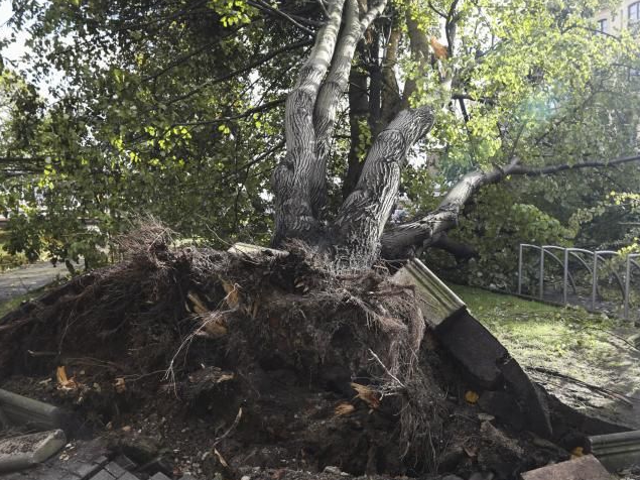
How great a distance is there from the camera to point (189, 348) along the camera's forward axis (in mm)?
4057

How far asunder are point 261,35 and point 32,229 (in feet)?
17.1

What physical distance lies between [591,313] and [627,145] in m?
5.24

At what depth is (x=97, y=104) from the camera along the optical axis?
27.5 ft

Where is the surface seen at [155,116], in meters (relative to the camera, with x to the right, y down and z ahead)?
(-2.26, -1.70, 8.13)

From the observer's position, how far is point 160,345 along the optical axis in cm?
407

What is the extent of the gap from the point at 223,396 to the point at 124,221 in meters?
4.05

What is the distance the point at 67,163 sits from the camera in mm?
7358

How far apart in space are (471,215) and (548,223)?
147 cm

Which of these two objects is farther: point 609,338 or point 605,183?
point 605,183

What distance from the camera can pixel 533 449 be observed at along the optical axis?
12.3ft

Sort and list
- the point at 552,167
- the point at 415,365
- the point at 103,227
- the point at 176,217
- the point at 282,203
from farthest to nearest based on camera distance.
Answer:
1. the point at 552,167
2. the point at 176,217
3. the point at 103,227
4. the point at 282,203
5. the point at 415,365

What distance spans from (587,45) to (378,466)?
321 inches

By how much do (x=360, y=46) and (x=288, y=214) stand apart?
5.55 meters

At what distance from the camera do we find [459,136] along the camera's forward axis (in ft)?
26.4

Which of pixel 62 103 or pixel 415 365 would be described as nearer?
pixel 415 365

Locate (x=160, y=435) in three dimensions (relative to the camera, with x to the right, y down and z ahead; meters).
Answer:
(-1.02, 1.25, 3.73)

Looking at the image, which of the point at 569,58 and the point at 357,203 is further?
the point at 569,58

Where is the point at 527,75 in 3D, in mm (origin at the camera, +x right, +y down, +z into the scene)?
(3364, -2663, 9151)

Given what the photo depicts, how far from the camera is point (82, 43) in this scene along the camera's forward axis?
9.82 meters

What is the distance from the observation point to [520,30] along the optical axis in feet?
26.2

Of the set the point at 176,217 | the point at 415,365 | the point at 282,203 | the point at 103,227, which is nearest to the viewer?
the point at 415,365

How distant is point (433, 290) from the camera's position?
15.1 ft
